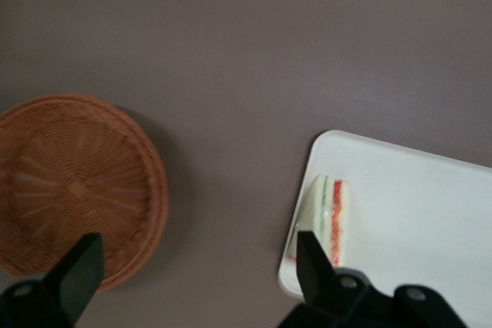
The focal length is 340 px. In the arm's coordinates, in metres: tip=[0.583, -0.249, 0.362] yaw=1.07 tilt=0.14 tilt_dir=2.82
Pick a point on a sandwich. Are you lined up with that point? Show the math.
Sandwich: pixel (323, 215)
Spot straight below the gripper: (240, 152)
Offset right in the image ≈ 0.126 m
Offset up in the image ≈ -0.096 m
Image right, in the arm's axes = (cos(yaw), sin(yaw)) = (cos(1.07), sin(1.07)) = (0.480, 0.877)
Image up, in the arm's axes = (-sin(yaw), cos(yaw)) = (-0.877, 0.480)
Move = offset right · image right + offset up · image up = 0.126 · (0.480, 0.877) + (-0.096) · (-0.877, 0.480) = (0.145, 0.064) m
Goal = tip + move = (0.583, -0.249) + (0.145, 0.064) = (0.728, -0.185) m
Distance to move = √(0.145² + 0.064²) = 0.158 m
Lined up (within 0.02 m)? 0.158 ≥ 0.02, so no
